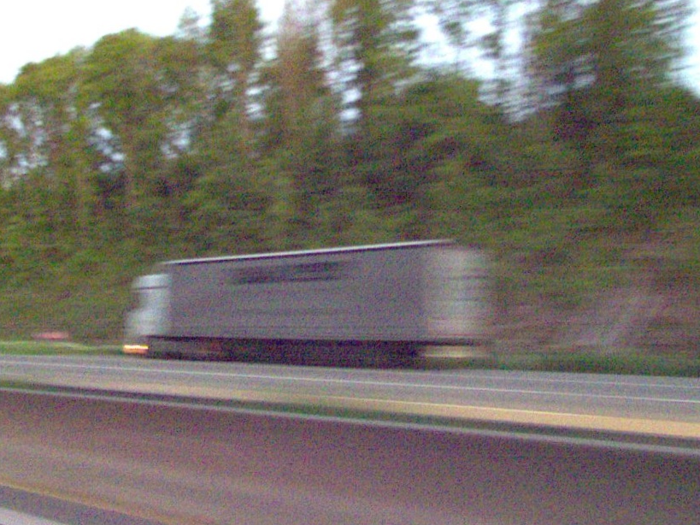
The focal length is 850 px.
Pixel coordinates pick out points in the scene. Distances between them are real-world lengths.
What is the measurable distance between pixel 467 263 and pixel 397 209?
113 ft

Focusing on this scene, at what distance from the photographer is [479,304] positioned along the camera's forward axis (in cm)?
2881

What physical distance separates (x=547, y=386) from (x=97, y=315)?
50.8m

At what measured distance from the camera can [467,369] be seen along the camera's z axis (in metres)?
30.2

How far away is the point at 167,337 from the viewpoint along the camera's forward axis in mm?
35024

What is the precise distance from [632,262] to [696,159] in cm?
1121

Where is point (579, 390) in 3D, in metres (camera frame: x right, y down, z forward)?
(5.48, 2.98, 20.60)

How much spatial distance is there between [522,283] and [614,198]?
1258 cm

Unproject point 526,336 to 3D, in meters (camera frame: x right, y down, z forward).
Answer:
(8.46, 3.49, 41.43)

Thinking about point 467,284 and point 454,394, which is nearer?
point 454,394

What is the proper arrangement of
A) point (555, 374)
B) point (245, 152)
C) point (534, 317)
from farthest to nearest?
point (245, 152) → point (534, 317) → point (555, 374)

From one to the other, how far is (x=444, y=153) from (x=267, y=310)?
35.7 m

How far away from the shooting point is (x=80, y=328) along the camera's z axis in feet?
210

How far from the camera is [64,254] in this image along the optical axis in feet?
256

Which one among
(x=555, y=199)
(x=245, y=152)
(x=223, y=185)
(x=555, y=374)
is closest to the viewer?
(x=555, y=374)

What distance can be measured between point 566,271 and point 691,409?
3014cm

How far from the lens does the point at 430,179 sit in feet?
212

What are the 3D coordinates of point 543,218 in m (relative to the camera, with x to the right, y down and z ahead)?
(12.25, -2.67, 55.35)

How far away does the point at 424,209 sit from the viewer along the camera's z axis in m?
63.7

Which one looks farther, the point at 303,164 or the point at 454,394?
the point at 303,164

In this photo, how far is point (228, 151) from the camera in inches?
2842

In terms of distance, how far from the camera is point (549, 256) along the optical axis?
5125 cm

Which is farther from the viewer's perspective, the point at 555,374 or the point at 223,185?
the point at 223,185
